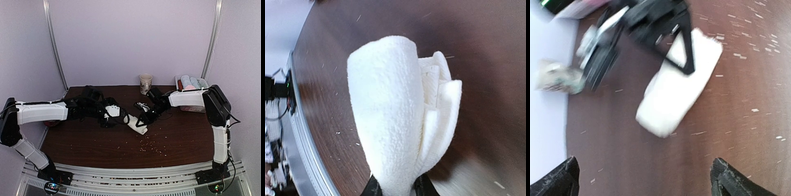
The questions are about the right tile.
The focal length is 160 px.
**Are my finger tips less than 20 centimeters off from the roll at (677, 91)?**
Yes.

